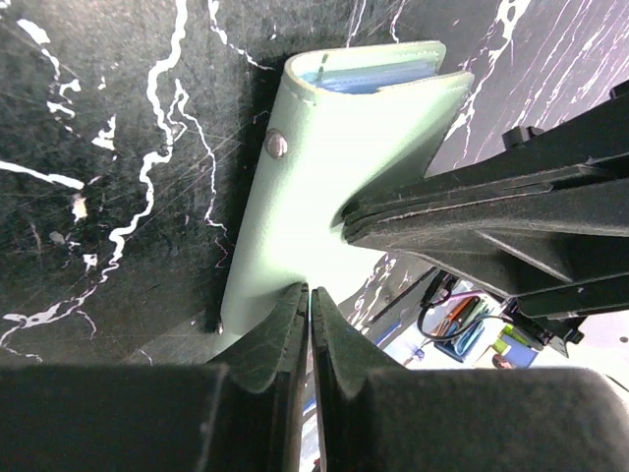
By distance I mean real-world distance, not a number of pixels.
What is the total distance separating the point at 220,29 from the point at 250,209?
0.154 ft

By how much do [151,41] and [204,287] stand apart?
0.252ft

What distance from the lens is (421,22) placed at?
121 millimetres

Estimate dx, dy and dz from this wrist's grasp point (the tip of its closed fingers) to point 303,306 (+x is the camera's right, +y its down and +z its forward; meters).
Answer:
(-0.001, 0.001, -0.025)

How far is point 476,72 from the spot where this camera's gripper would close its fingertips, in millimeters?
113

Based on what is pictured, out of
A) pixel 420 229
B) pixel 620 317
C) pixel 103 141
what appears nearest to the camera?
pixel 103 141

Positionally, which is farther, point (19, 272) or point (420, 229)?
point (420, 229)

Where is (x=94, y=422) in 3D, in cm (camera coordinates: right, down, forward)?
(-1.6, 1.4, 3.1)

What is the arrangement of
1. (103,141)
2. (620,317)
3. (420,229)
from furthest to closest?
(620,317), (420,229), (103,141)

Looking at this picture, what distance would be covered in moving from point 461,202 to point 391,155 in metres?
0.02

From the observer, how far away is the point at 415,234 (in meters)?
0.12

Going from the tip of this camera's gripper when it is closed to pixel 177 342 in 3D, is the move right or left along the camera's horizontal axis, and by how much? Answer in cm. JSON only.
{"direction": "left", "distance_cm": 4.2}

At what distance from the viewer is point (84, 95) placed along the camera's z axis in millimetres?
66

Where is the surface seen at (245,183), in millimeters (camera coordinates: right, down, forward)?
(-18, -14, 111)

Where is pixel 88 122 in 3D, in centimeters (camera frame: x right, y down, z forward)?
(-3.7, -1.9, 7.0)

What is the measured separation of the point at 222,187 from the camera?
105mm

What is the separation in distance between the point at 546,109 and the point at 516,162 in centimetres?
24.6

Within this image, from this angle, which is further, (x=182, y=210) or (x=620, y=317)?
(x=620, y=317)

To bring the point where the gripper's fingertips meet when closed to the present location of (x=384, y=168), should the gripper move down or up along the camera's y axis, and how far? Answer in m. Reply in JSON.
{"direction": "up", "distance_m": 0.040}

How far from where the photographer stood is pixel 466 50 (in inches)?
6.09

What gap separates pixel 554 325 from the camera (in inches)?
16.99

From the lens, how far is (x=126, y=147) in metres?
0.08

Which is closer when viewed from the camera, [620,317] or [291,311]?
[291,311]

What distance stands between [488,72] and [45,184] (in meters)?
0.18

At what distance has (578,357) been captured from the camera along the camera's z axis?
16.99 inches

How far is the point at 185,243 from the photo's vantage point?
0.11m

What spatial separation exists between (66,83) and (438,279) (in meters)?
0.45
